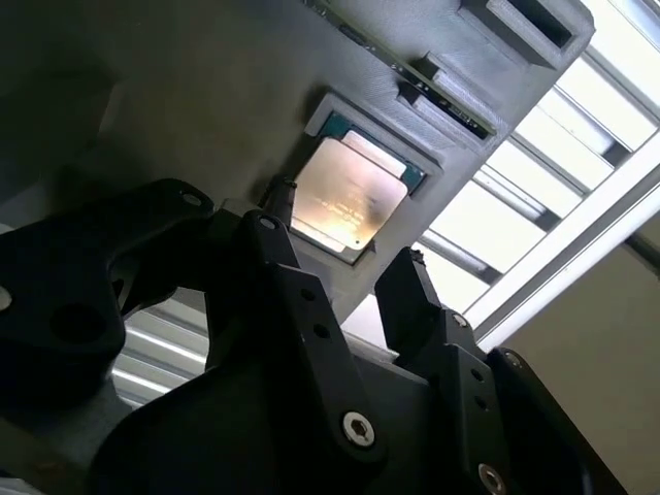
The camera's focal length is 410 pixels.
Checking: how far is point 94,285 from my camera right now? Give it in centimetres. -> I'd say 6.8 cm.
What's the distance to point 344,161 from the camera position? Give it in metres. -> The camera is 0.160 m from point 344,161.
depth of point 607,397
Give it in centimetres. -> Approximately 152.7 cm.
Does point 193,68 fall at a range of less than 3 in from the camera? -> Nope
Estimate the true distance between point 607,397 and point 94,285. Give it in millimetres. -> Best guess: 1910 mm.
